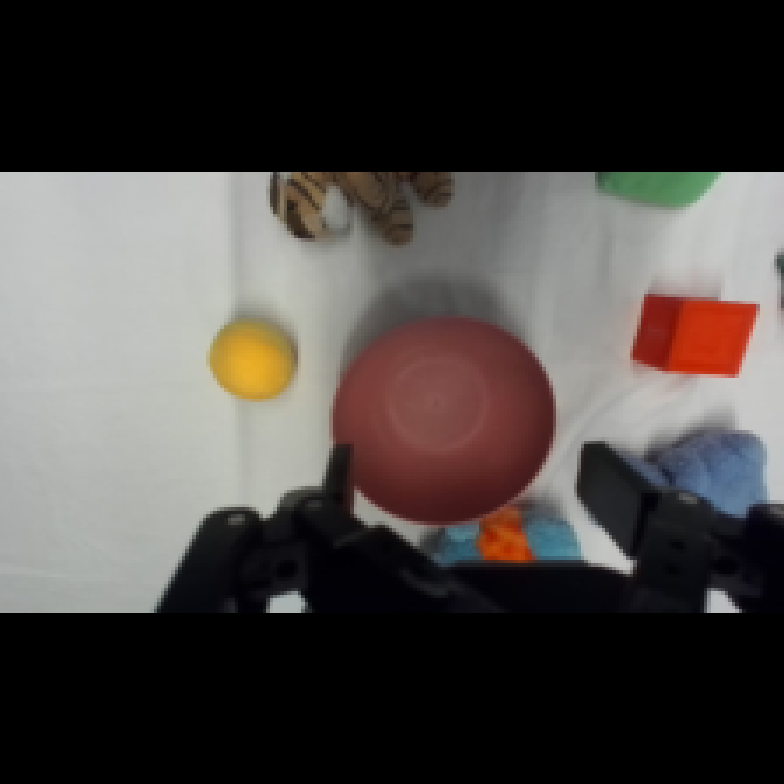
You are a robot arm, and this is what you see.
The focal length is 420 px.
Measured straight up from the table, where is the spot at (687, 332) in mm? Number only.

49

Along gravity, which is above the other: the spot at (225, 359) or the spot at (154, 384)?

spot at (225, 359)

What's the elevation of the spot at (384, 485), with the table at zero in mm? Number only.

36

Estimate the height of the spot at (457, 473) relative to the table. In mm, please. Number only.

16

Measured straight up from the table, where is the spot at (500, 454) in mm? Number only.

23

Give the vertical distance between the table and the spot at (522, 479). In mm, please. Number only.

48

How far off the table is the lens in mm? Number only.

373

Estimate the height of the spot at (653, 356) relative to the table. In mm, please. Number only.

30

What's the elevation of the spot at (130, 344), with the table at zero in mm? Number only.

0

